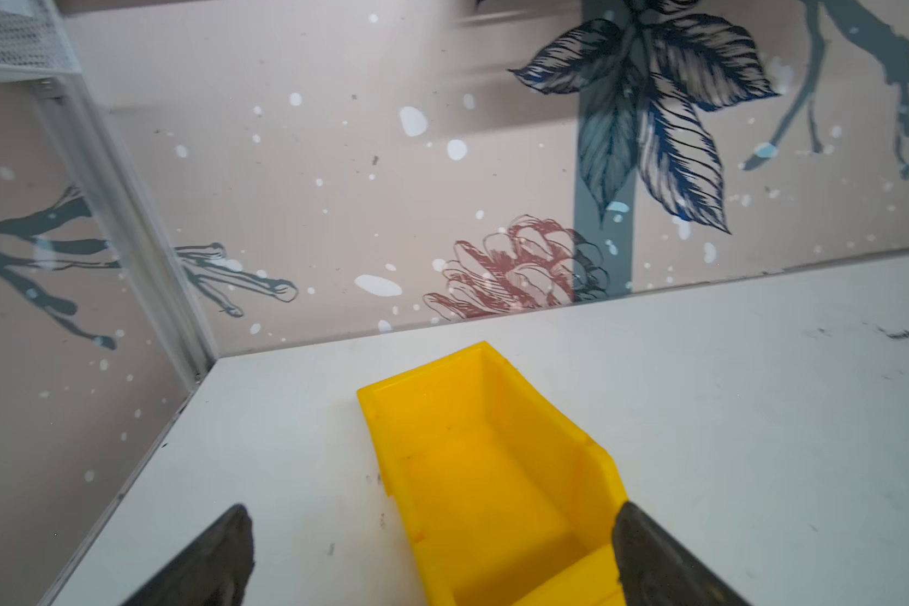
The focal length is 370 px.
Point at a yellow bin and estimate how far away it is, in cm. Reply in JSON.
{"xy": [486, 487], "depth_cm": 29.2}
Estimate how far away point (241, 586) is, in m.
0.090
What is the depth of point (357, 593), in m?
0.243
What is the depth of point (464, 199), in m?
0.483
